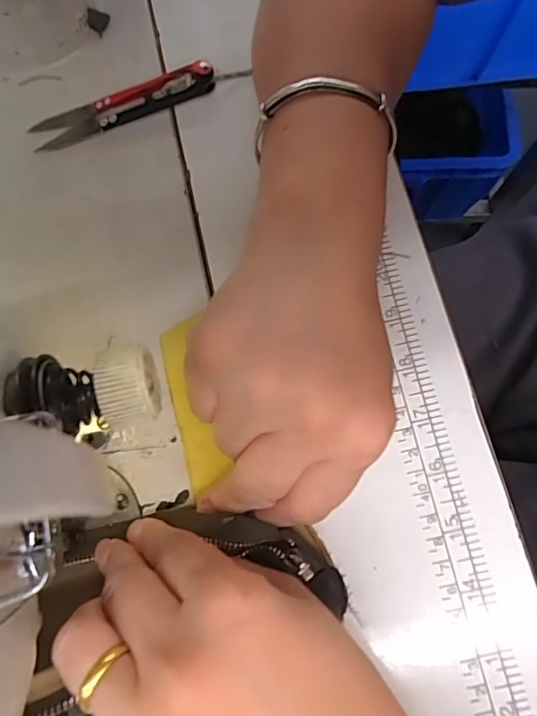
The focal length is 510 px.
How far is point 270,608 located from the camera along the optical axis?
6.27 inches

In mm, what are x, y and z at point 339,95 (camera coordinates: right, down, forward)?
(29, -108, 211)

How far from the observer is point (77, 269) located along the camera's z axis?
26.8 centimetres

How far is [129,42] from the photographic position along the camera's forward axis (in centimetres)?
29.7

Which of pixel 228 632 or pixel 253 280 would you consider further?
pixel 253 280

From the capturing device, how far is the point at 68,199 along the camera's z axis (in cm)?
27.6

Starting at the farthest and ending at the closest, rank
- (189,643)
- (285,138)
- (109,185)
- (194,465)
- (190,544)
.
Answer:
(109,185) → (194,465) → (285,138) → (190,544) → (189,643)

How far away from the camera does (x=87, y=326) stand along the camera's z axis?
0.853 feet

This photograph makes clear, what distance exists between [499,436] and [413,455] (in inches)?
7.99

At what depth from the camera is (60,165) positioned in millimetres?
279

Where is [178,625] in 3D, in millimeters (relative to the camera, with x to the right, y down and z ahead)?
(-28, 82, 157)

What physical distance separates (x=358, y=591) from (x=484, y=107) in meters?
0.758

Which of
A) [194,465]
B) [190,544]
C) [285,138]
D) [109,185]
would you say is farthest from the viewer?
[109,185]

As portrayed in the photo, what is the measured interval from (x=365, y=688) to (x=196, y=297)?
0.182 meters

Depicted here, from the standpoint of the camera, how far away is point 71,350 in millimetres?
258

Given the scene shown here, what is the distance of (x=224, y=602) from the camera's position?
0.156 meters

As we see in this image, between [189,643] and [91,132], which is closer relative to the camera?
[189,643]

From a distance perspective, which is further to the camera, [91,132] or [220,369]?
[91,132]

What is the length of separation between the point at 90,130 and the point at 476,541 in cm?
29.0

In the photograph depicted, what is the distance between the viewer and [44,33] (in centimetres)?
27.3

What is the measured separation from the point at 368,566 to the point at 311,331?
12.1 centimetres

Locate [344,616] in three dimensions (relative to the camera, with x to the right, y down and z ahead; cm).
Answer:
(3.3, 11.3, 22.6)

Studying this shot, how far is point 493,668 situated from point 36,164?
0.334 metres
